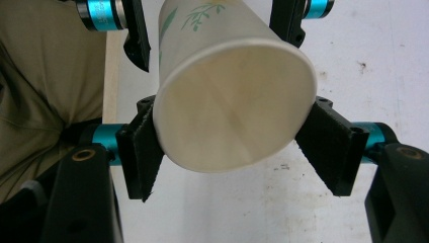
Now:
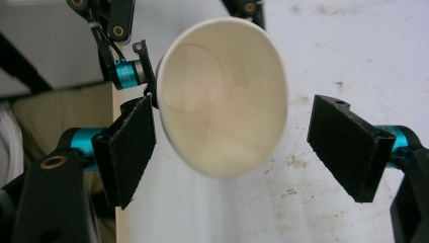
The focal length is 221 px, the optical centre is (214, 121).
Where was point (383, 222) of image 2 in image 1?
[360, 208]
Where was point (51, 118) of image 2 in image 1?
[29, 32]
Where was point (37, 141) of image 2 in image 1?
[13, 56]
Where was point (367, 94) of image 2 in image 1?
[387, 83]
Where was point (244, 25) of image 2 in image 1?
moved
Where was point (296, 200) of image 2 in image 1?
[287, 176]
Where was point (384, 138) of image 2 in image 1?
on the gripper
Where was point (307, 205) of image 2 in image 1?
[296, 181]
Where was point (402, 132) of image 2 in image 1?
on the gripper
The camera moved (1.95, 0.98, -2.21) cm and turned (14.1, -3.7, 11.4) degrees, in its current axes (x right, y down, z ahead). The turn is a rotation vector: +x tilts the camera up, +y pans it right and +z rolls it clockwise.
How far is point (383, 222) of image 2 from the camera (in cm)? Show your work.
Match in image 1: (360, 208)
Lens distortion: small
Corrected for the turn = (360, 208) rotated by (-14.1, 3.7, -11.4) degrees = (425, 245)
Shift in x = 425 - 383 = 42 px
Pixels from centre = 425 - 214 = 211 px
Depth = (focal length · move right - pixels from centre · move ahead) / shift = (221 · 1.95 - 211 · (-2.21)) / 42 = (430.95 - (-466.31)) / 42 = 897.26 / 42 = 21.4 cm
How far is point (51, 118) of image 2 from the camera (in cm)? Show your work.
Match in image 1: (29, 32)
Lens distortion: small
Corrected for the turn = (29, 32) rotated by (-14.1, 3.7, -11.4) degrees = (52, 126)
Shift in y = 126 - 118 = 8 px, too small to triangulate
Depth ≈ 34.2 cm
